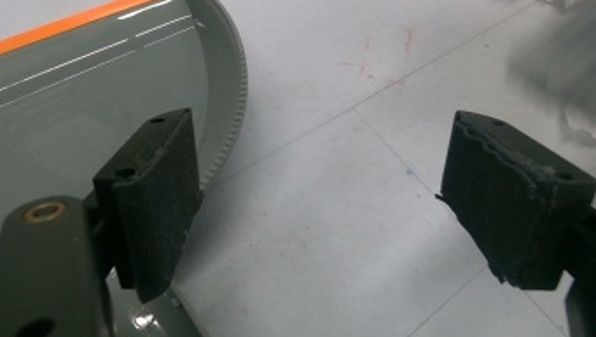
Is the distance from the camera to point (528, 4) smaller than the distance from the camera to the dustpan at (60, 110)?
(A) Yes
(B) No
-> B
